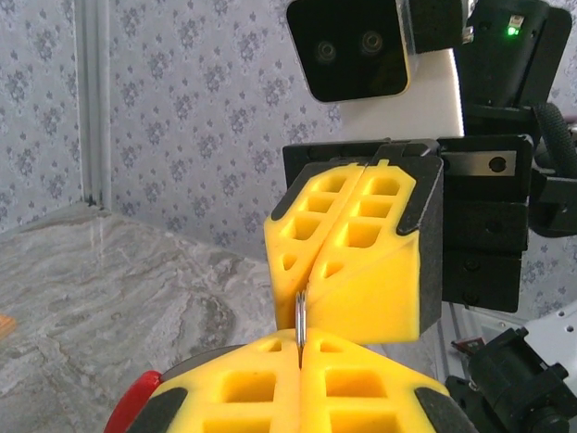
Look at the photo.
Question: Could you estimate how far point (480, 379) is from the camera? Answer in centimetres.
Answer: Around 36.2 cm

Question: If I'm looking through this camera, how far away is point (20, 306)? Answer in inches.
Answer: Around 18.6 in

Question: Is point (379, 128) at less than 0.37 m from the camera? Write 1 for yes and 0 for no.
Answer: 1

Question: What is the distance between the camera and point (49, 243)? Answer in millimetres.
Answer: Around 607 mm

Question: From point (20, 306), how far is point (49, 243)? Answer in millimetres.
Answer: Around 160 mm

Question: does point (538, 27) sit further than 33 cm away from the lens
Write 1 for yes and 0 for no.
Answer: 0

